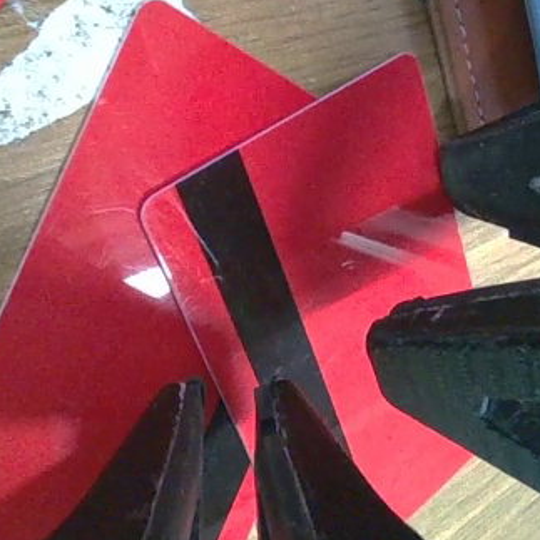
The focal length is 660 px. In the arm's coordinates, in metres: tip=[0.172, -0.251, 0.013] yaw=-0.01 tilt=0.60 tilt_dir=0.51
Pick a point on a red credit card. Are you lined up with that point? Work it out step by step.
Red credit card: pixel (320, 224)
Spot straight below the gripper: (210, 408)
Gap right in the image ≈ 0.020 m
Gap up in the image ≈ 0.026 m
Image right, in the arm's axes = (cos(yaw), sin(yaw)) = (cos(-0.01), sin(-0.01)) = (1.000, -0.010)
Image up, in the arm's axes = (-sin(yaw), cos(yaw)) = (0.010, 1.000)
Move = gap right · image right + gap up · image up = 0.020 · (1.000, -0.010) + 0.026 · (0.010, 1.000) = (0.020, 0.026) m
Target = tip + move = (0.172, -0.251) + (0.020, 0.026) = (0.192, -0.225) m
Distance to move = √(0.020² + 0.026²) = 0.033 m
Lined up (within 0.02 m)? 0.033 ≥ 0.02, so no
